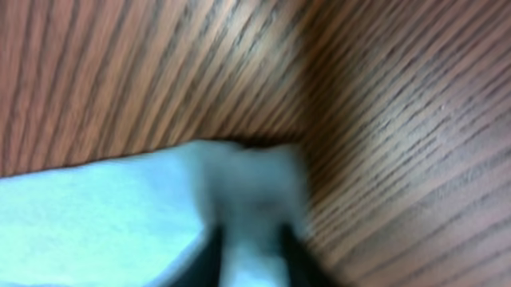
Input: If the hand keeps moving straight where it points, how far until the fingertips are level with the light blue fabric located at 105,220 (centimetres)? Digits only.
Output: 1.0
Input: how far left or right do the fingers have to go to be in line with the light blue fabric located at 105,220
Report lengths in centimetres. Digits only. Positive means left.
Output: +6.0
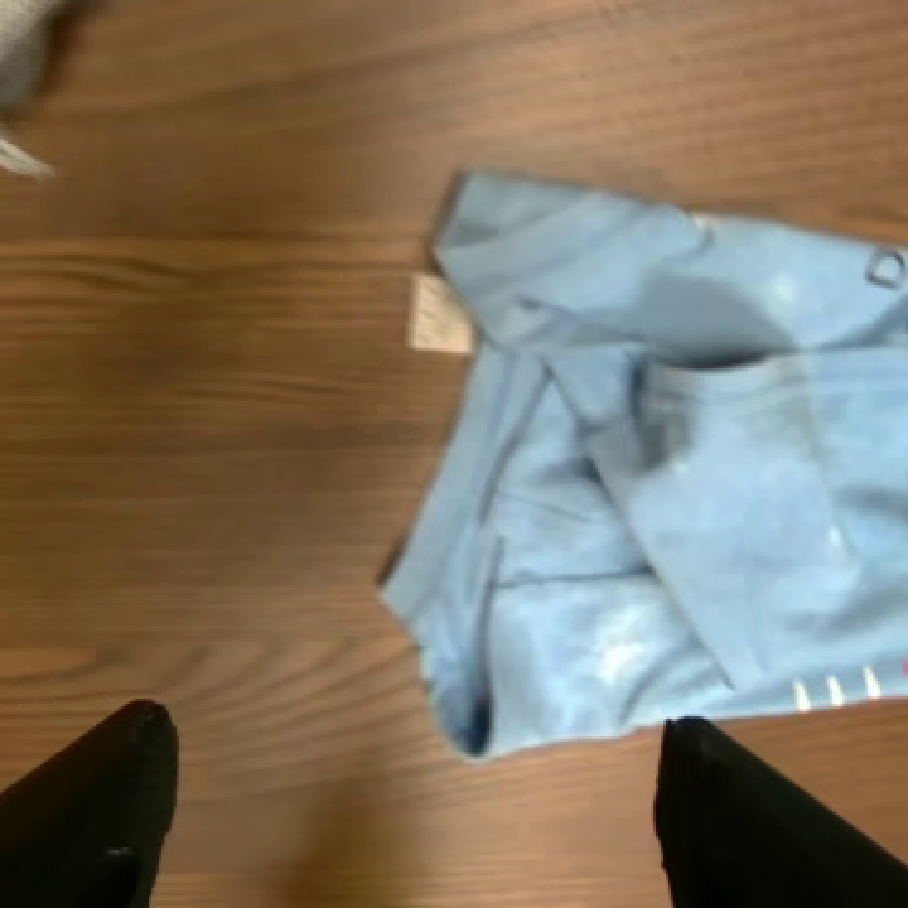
Input: If the hand keeps moving straight where it points, how far until the fingertips are level with the light blue fabric located at 813,462 (centimetres)? Digits only.
Output: 18.0
Input: how far left or right do the fingers have to go to be in line with the light blue fabric located at 813,462
Report lengths in centimetres. Digits only. Count left as positive.
Output: -13.4
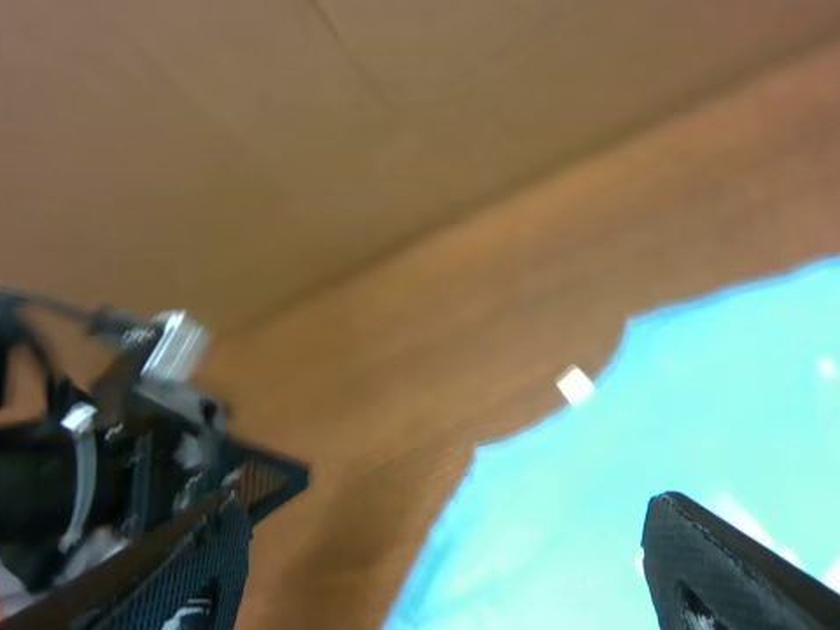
Input: If the hand keeps moving straight where it points, how far until the fingertips are level with the light blue fabric located at 797,401 (centimetres)? Digits only.
Output: 30.5
Input: how far left or right do the fingers have to go to be in line with the light blue fabric located at 797,401
Report lengths in centimetres. Digits only. Positive means left.
Output: -27.6
